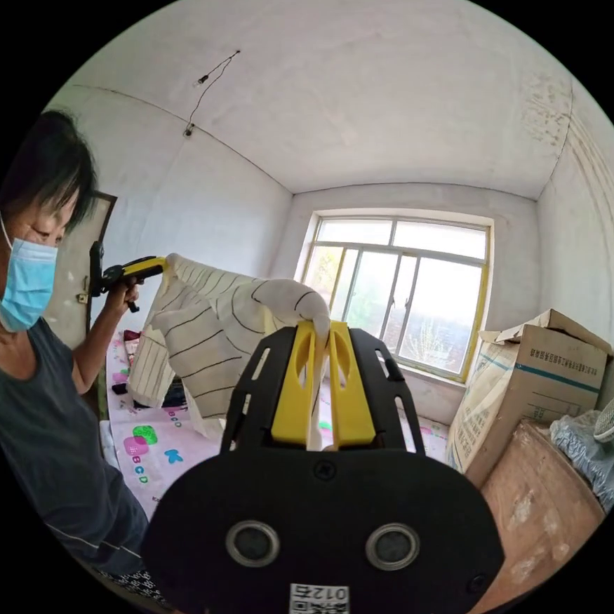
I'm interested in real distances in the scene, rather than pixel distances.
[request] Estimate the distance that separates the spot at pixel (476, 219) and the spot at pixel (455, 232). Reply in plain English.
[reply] Roughly 1.1 feet.
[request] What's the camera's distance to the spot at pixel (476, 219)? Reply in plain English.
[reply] The spot at pixel (476, 219) sits about 5.7 feet away.
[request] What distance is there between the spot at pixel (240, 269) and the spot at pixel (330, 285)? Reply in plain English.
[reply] Estimated: 4.6 feet.
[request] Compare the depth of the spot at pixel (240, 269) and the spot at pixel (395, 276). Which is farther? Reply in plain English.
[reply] Probably the spot at pixel (240, 269).
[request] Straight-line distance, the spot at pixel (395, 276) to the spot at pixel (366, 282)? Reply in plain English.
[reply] approx 1.4 feet
